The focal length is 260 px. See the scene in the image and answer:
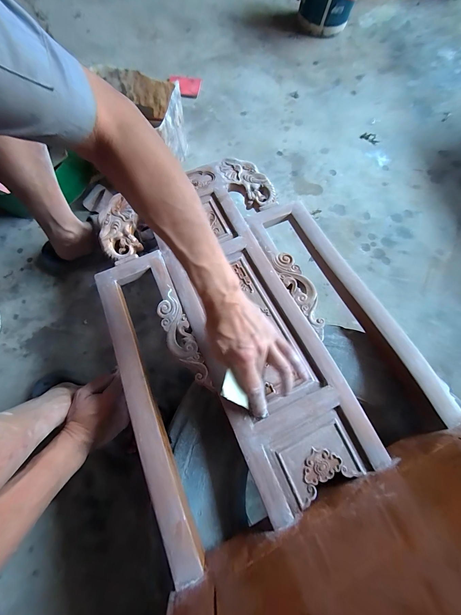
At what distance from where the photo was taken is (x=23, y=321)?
56.0 centimetres

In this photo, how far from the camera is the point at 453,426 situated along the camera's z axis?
1.251 ft

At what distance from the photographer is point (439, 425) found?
38.9 cm

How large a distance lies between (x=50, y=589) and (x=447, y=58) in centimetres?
173.3

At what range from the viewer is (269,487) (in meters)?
0.35

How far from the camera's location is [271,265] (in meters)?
0.46

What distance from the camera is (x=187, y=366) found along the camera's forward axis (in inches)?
22.55

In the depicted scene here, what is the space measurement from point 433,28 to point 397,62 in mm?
212

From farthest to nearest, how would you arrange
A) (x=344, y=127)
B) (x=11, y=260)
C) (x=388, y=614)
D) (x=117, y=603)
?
(x=344, y=127) > (x=11, y=260) > (x=117, y=603) > (x=388, y=614)

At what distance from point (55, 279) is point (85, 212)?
18.8cm

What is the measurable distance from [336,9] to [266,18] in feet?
0.80

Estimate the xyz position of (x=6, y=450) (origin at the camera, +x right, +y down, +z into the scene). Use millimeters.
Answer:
(-250, 156, 289)

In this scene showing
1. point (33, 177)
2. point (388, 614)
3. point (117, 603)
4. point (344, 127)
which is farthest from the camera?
point (344, 127)

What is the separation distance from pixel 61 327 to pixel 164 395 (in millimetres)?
279

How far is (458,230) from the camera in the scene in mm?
676

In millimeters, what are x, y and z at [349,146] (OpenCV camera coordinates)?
(350, -480, 735)

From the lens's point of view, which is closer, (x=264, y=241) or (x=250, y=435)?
(x=250, y=435)

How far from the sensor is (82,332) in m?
0.57

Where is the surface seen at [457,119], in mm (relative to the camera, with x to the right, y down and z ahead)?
(700, -589, 779)

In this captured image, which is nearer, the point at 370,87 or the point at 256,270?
the point at 256,270

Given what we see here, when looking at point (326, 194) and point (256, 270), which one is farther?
point (326, 194)

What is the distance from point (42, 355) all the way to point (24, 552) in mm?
337

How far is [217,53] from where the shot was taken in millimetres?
770
